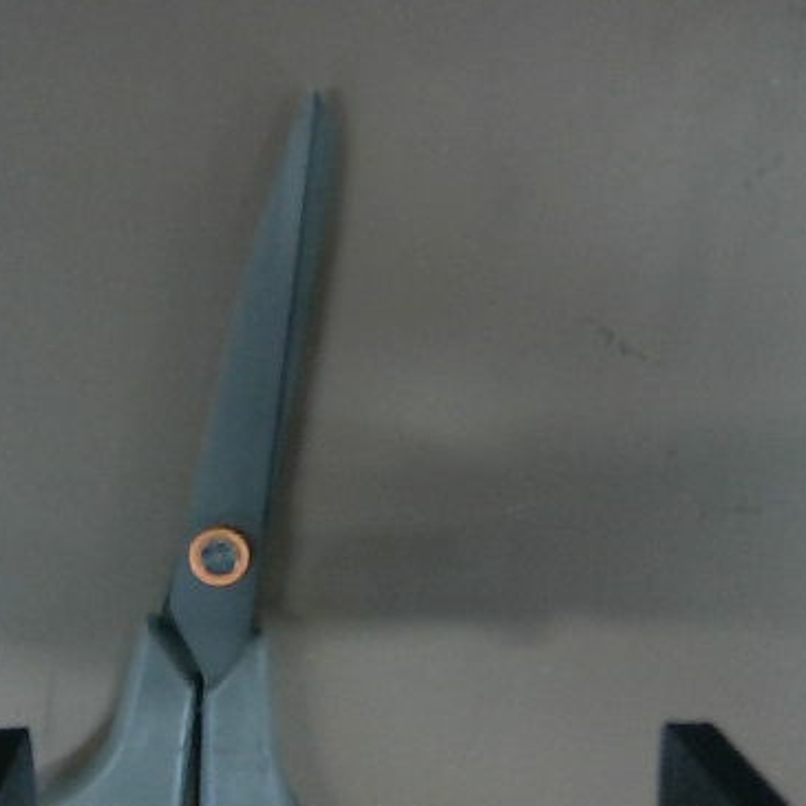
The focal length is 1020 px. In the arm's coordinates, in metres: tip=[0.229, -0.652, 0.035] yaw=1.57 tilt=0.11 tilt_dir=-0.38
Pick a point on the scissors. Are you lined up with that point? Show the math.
Scissors: at (182, 771)
Going straight down, the gripper lands at: (332, 648)
Gap right in the picture ≈ -0.028 m
Gap up in the picture ≈ -0.020 m
Picture right, in the arm's axes = (cos(yaw), sin(yaw)) = (cos(1.57), sin(1.57)) = (0.001, 1.000)
Picture up, in the arm's axes = (-sin(yaw), cos(yaw)) = (-1.000, 0.001)
Move = gap right × picture right + gap up × picture up = -0.028 × (0.001, 1.000) + (-0.020) × (-1.000, 0.001) = (0.020, -0.028) m
Goal = tip + move = (0.229, -0.652) + (0.020, -0.028) = (0.249, -0.680) m
Length of the move = √(0.020² + (-0.028)²) = 0.034 m
Lined up (within 0.02 m)? 0.034 ≥ 0.02, so no
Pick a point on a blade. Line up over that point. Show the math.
Blade: at (213, 617)
Going straight down, the gripper lands at: (332, 648)
Gap right in the picture ≈ -0.022 m
Gap up in the picture ≈ 0.010 m
Picture right, in the arm's axes = (cos(yaw), sin(yaw)) = (cos(1.57), sin(1.57)) = (0.001, 1.000)
Picture up, in the arm's axes = (-sin(yaw), cos(yaw)) = (-1.000, 0.001)
Move = gap right × picture right + gap up × picture up = -0.022 × (0.001, 1.000) + 0.010 × (-1.000, 0.001) = (-0.010, -0.022) m
Goal = tip + move = (0.229, -0.652) + (-0.010, -0.022) = (0.219, -0.674) m
Length of the move = √((-0.010)² + (-0.022)²) = 0.024 m
Lined up already (within 0.02 m)? 0.024 ≥ 0.02, so no
